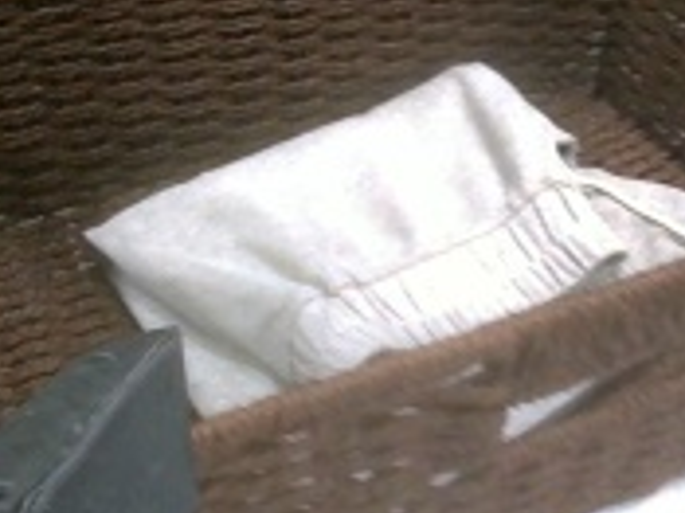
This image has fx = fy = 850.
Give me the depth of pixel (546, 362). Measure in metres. 0.210
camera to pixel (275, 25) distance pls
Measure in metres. 0.416
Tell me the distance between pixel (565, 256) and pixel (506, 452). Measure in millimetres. 122
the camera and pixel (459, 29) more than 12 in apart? Yes.
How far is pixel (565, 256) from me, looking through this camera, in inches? 13.1
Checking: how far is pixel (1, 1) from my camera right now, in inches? 14.4
